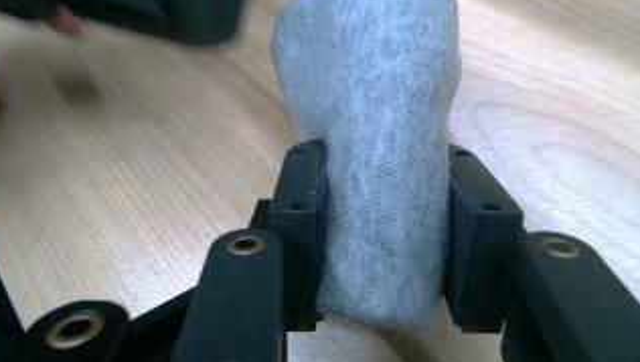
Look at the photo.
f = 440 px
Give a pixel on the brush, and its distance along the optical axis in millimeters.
I'd need a view that shows the brush, and this one doesn't.

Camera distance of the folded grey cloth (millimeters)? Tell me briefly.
Looks like 77 mm.

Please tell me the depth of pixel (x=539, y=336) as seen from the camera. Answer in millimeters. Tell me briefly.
Close to 63 mm.

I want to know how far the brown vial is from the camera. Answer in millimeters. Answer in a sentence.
No brown vial in view, so I can't say.

